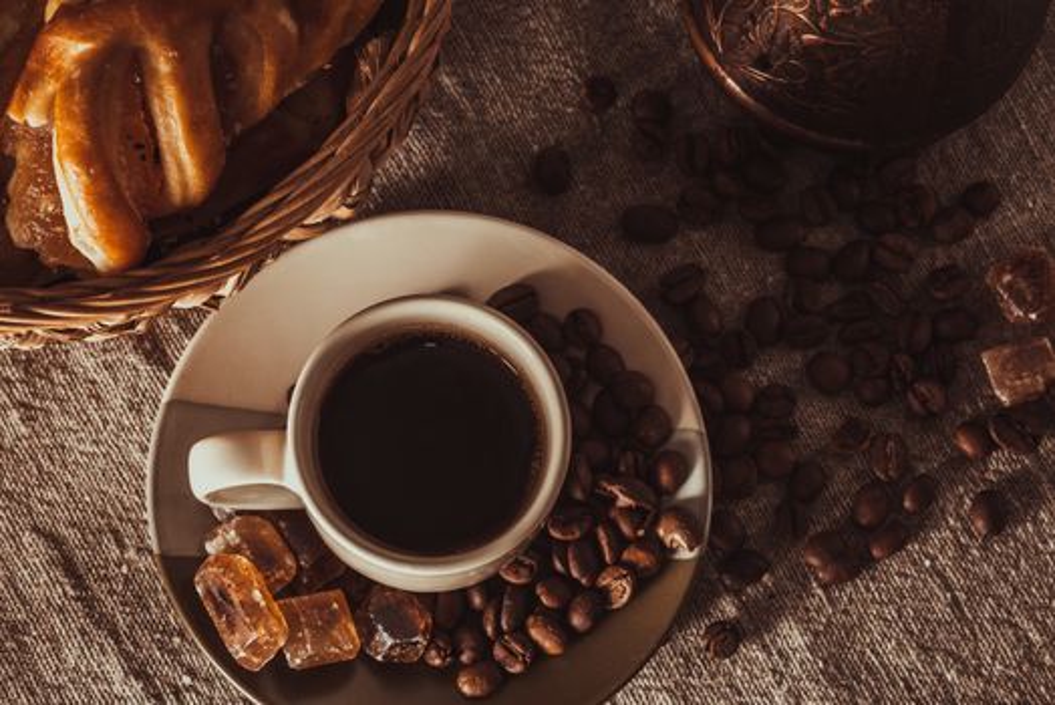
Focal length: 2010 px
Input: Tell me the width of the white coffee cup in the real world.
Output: about 6.9 centimeters
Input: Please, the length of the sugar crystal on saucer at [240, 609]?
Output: about 3.0 centimeters
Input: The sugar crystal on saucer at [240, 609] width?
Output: about 1.6 centimeters
